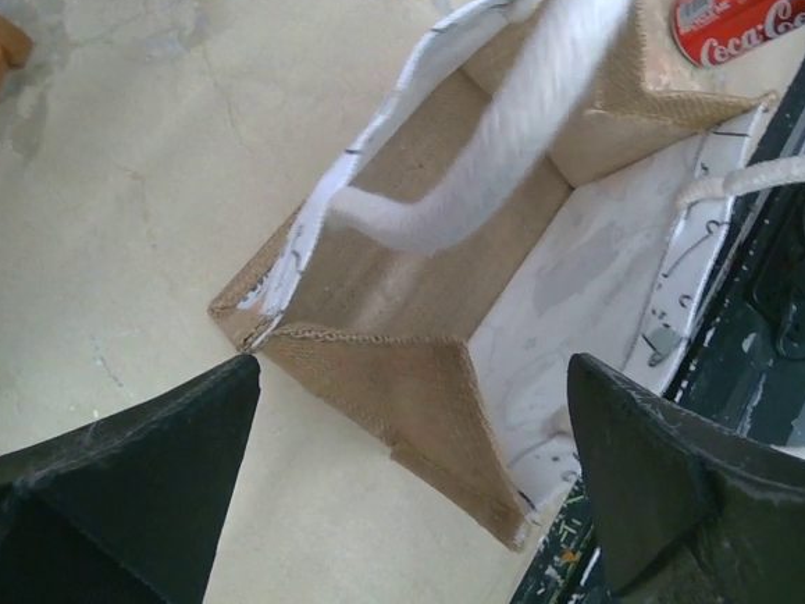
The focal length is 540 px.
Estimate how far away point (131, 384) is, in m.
0.270
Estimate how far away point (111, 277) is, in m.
0.270
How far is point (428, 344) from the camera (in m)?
0.175
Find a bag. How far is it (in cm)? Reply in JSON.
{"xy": [442, 352], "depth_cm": 17.5}
